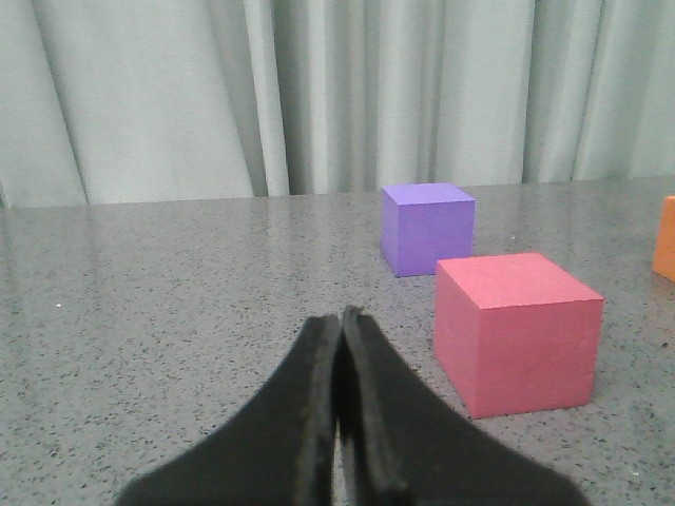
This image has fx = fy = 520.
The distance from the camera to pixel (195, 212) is 59.1 cm.
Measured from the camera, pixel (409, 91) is 63.4 cm away.
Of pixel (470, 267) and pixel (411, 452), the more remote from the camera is pixel (470, 267).
